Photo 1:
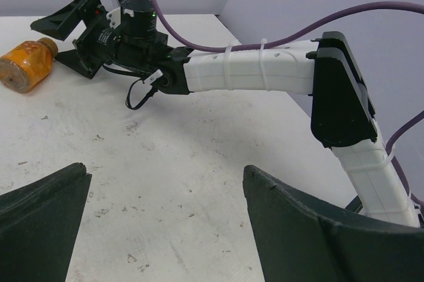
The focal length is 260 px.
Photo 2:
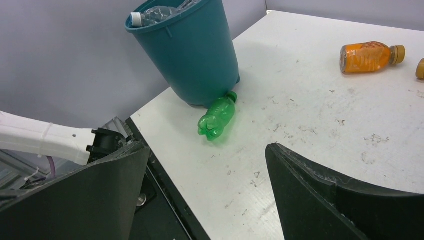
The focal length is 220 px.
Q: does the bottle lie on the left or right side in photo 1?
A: left
